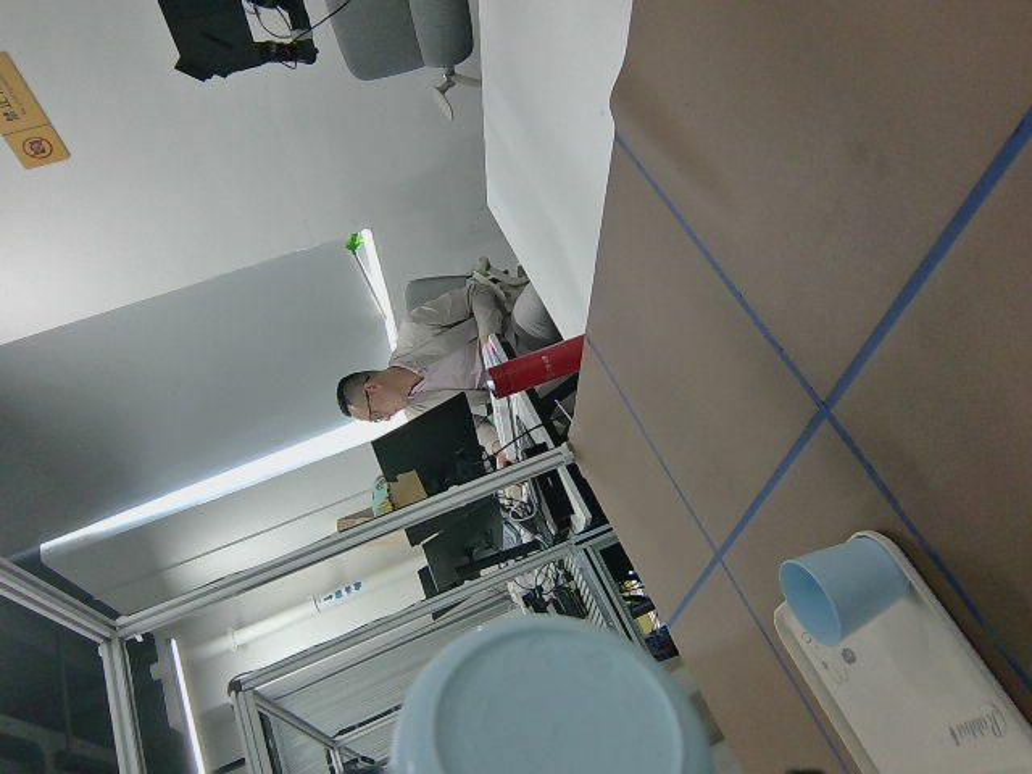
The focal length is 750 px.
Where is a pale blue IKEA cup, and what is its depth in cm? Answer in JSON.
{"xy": [836, 587], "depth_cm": 61.4}
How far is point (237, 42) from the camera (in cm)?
121.6
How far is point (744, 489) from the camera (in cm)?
87.0
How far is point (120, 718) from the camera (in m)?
1.252
